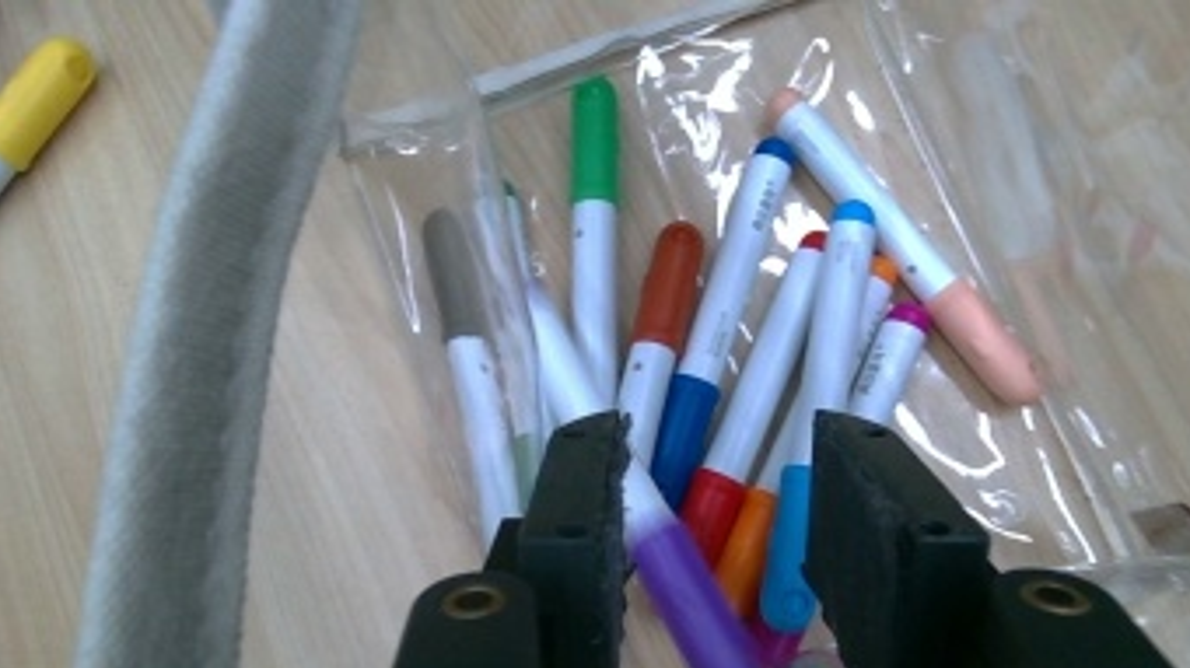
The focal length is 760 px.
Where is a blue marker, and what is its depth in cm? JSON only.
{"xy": [694, 396], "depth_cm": 23.8}
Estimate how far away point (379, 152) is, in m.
0.26
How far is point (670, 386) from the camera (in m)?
0.24
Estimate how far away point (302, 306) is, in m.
0.25
